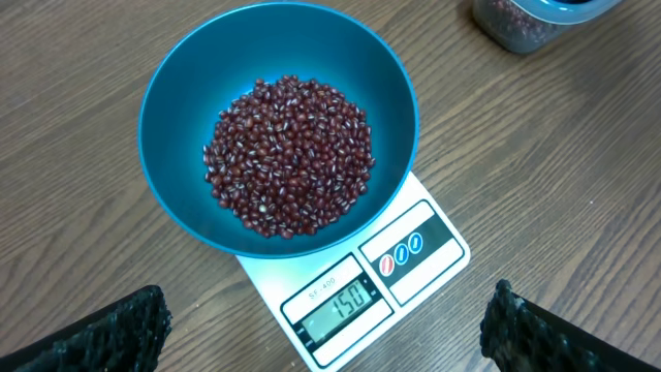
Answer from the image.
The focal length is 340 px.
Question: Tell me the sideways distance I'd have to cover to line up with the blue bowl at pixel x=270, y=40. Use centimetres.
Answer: Approximately 4.5 cm left.

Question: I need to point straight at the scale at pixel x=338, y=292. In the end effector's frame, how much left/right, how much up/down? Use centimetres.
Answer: Go 0.5 cm right and 11.1 cm down.

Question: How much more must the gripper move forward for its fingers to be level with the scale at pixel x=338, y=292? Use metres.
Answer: About 0.121 m.

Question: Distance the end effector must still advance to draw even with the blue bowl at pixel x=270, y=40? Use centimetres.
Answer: Approximately 19.6 cm.

